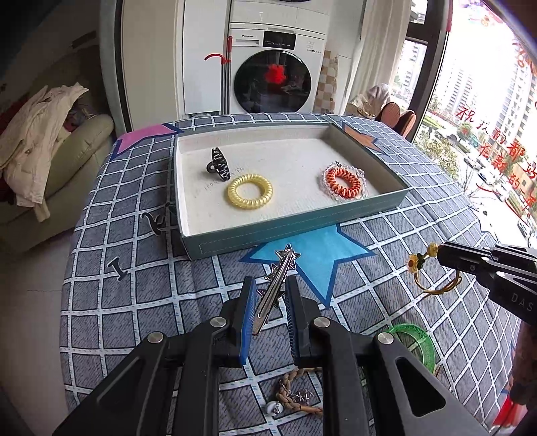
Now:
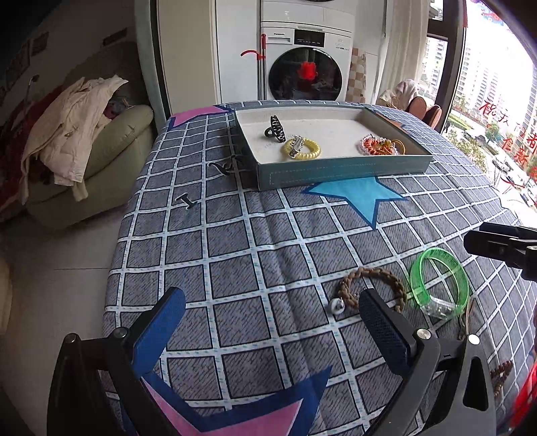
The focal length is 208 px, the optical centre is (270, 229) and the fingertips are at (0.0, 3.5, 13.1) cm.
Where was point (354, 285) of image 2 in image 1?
[296, 382]
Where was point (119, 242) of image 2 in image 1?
[62, 316]
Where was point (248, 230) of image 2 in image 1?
[178, 317]
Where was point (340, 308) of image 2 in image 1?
[277, 411]
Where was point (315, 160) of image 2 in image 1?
[254, 223]
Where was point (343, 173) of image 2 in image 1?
[294, 230]
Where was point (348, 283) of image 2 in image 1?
[287, 385]
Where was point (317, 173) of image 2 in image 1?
[260, 235]
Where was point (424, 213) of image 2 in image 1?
[394, 270]
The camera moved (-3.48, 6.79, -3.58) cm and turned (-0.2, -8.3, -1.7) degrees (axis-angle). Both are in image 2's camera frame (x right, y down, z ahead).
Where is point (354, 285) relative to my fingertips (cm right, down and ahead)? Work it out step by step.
Match in image 1: (296, 382)
Lens distortion: too large to triangulate
Depth ≈ 15.5 cm
Right of the camera ≈ 6.8 cm
Down from the camera ≈ 4.6 cm
Offset = (right, down, depth) - fingertips = (6.8, 4.6, 15.5) - (0.0, 3.5, 13.1) = (6.8, 1.1, 2.4) cm
Between the fingers? no
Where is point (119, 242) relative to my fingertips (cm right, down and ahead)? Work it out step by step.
Match in image 1: (62, 316)
Lens distortion: too large to triangulate
Depth ≈ 17.8 cm
Right of the camera ≈ -16.1 cm
Down from the camera ≈ 1.4 cm
Offset = (right, down, depth) - fingertips = (-16.1, 1.4, 17.8) - (0.0, 3.5, 13.1) = (-16.1, -2.1, 4.7) cm
Between the fingers? no
